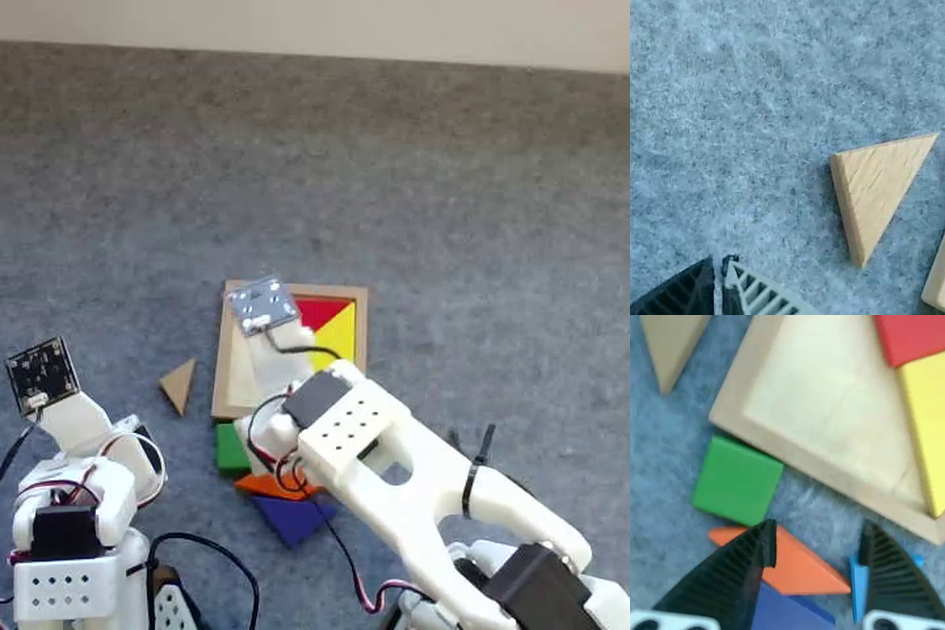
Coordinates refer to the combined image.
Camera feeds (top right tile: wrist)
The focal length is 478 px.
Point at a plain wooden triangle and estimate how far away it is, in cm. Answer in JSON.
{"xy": [879, 188], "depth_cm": 14.0}
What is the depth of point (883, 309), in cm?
14.6
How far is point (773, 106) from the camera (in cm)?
14.5
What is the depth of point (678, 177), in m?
0.14
